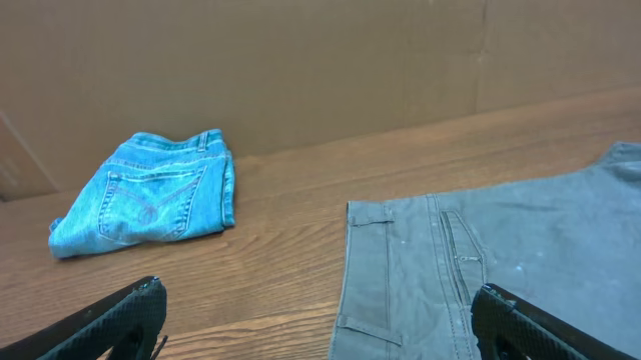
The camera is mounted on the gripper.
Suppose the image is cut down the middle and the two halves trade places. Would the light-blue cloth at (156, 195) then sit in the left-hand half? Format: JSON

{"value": "no"}

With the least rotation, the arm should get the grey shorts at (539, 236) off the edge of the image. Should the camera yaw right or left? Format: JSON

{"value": "left"}

